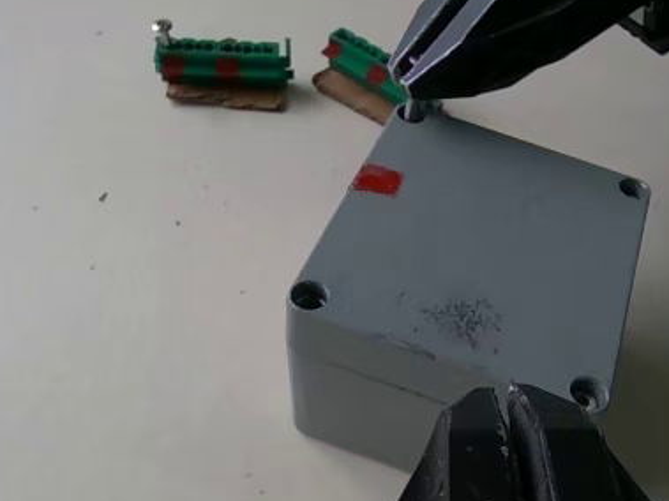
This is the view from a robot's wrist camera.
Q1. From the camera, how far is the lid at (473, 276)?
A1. 160 millimeters

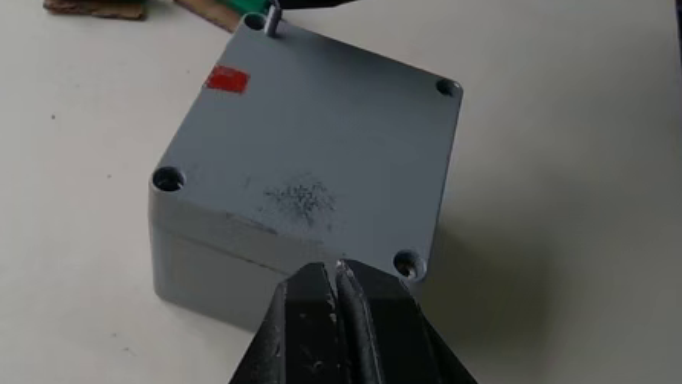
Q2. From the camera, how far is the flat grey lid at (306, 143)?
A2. 165 millimeters

